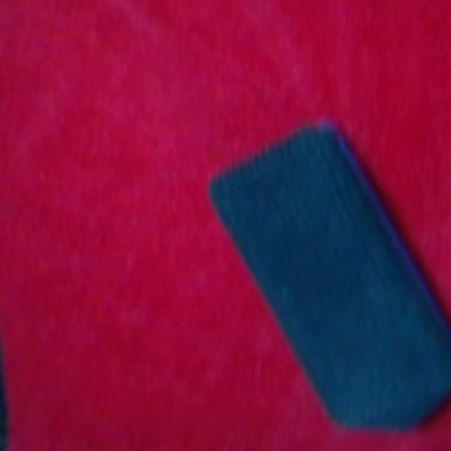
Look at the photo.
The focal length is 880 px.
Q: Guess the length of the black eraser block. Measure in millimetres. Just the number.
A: 117
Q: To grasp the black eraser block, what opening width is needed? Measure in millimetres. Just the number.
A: 55
